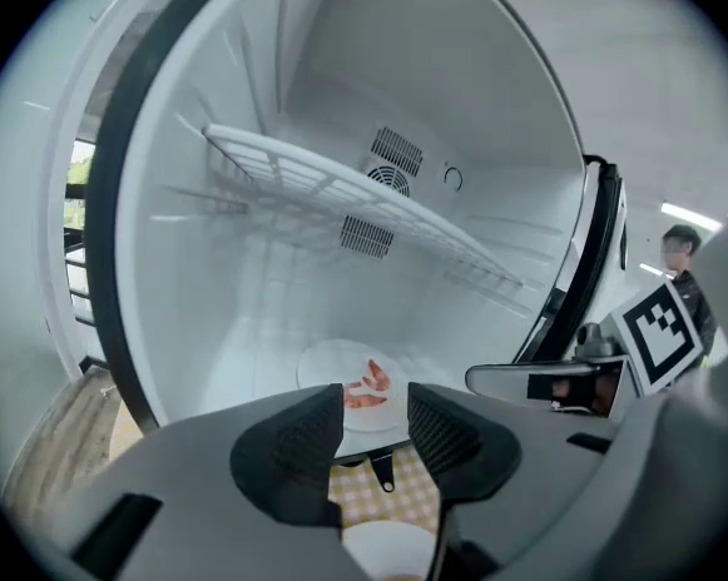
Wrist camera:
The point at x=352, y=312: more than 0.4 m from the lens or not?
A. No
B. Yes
A
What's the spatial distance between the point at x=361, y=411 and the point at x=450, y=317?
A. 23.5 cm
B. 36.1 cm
A
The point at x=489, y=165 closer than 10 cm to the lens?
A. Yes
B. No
B
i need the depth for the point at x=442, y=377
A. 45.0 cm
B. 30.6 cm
B
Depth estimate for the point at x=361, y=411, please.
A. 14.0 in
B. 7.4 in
B
